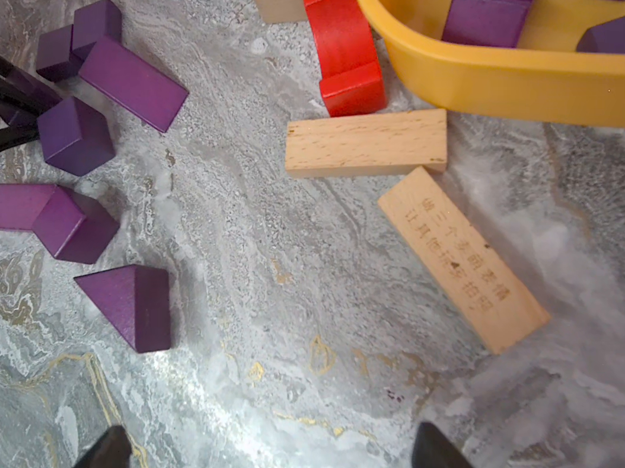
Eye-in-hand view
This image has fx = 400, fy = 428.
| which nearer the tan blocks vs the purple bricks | The tan blocks. |
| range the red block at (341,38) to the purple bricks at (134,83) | 12.7 cm. |
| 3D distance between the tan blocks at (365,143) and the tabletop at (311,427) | 12.7 cm. |
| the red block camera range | 20.4 cm. |
